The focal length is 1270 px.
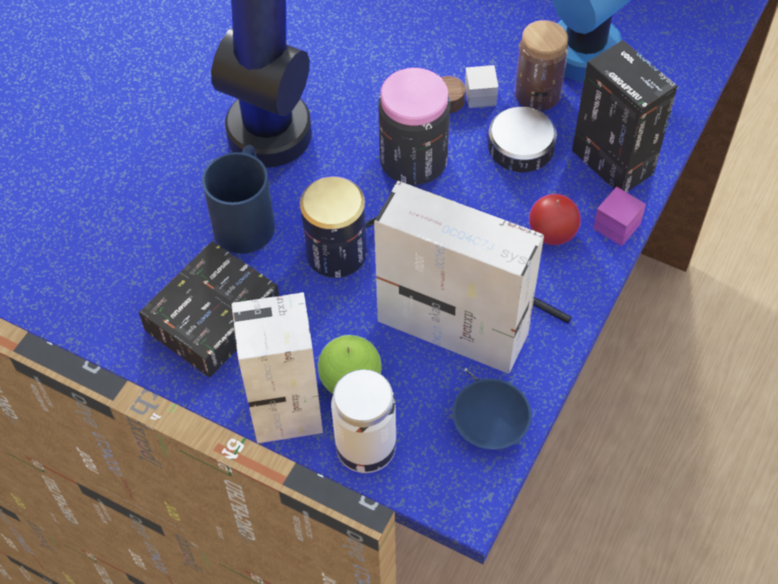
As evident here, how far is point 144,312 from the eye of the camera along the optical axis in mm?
1448

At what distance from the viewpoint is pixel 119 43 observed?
1729 mm

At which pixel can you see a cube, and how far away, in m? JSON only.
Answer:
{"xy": [481, 87], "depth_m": 1.632}

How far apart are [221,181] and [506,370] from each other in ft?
1.348

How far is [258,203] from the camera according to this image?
147.6 cm

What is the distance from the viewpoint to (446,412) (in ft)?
4.673

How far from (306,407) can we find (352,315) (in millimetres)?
175

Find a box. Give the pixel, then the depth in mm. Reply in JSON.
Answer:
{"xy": [278, 367], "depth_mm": 1271}

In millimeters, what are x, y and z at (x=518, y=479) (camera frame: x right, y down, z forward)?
(141, 204, 1380)

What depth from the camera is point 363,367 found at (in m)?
1.389

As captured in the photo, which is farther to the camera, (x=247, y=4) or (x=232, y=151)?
(x=232, y=151)

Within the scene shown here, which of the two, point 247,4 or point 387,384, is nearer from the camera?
point 387,384

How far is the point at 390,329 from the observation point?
1.483m

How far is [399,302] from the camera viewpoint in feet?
4.694

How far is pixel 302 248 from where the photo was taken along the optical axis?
154.5 cm

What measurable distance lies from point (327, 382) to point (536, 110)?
1.535 ft

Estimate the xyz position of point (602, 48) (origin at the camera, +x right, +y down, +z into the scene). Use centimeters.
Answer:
(28.0, -31.9, 166.3)

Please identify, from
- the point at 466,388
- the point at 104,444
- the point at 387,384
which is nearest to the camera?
the point at 104,444

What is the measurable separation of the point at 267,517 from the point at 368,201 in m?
0.830
